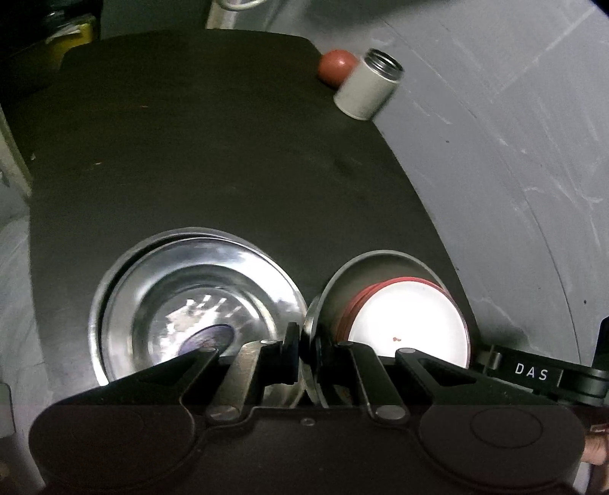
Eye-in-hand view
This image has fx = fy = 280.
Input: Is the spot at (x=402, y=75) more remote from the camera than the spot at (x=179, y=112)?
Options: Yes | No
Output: Yes
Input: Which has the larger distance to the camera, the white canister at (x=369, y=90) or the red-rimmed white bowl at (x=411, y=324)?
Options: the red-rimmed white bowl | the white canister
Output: the white canister
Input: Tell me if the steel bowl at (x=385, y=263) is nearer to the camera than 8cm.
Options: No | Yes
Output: No
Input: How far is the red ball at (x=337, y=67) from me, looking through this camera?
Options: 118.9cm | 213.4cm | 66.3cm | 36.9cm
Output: 36.9cm
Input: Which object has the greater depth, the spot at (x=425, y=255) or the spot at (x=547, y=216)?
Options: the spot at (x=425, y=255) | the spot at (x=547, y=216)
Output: the spot at (x=425, y=255)
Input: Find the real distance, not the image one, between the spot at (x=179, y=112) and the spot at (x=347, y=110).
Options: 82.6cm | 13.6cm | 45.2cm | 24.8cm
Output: 24.8cm
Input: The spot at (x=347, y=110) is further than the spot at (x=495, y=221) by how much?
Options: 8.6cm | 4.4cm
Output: 8.6cm
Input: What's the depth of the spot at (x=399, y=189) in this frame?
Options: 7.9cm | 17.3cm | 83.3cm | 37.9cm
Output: 37.9cm
